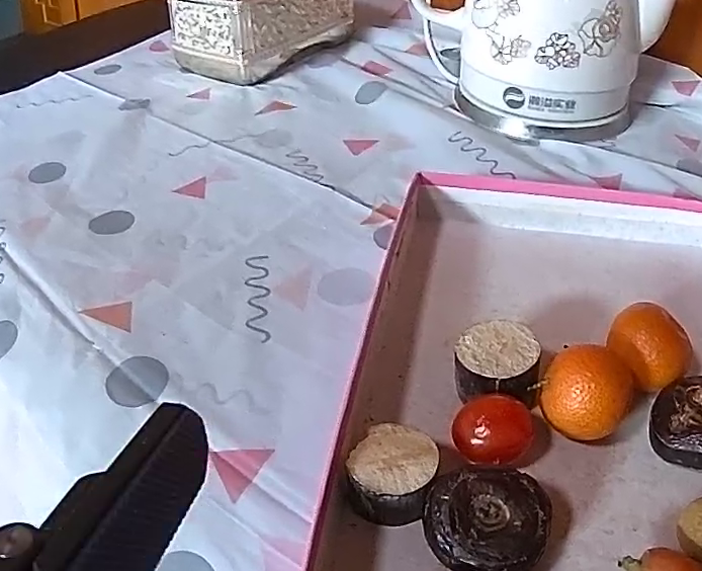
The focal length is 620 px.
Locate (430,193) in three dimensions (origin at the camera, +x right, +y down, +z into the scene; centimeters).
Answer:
(4.7, -5.4, 36.3)

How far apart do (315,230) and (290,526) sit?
0.193 metres

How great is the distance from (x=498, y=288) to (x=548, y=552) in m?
0.151

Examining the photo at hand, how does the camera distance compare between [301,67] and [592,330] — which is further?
[301,67]

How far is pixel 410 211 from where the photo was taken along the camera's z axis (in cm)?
34.3

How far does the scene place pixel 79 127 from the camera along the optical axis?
0.496 m

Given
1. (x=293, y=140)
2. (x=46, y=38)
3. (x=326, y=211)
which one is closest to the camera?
(x=326, y=211)

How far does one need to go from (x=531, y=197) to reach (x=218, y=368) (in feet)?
0.649

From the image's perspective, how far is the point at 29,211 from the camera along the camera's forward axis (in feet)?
1.284

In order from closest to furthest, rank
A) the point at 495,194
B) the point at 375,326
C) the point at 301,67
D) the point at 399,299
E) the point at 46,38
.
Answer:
the point at 375,326 < the point at 399,299 < the point at 495,194 < the point at 301,67 < the point at 46,38

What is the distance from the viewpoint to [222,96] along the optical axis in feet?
1.754

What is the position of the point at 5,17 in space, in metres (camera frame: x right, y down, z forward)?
(-2.380, -1.654, 3.392)

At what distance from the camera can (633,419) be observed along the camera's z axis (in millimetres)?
244

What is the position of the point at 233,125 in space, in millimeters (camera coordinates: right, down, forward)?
(-98, -127, 488)

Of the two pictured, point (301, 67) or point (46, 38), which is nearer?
point (301, 67)

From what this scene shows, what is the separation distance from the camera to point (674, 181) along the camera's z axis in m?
0.371

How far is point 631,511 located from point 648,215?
184mm

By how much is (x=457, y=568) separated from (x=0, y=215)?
0.370 m

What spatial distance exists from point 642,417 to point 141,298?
0.255 meters

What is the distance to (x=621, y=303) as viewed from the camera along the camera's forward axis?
30.5cm

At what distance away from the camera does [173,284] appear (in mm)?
332

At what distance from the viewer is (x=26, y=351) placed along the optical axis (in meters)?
0.293

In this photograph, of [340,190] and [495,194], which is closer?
[495,194]
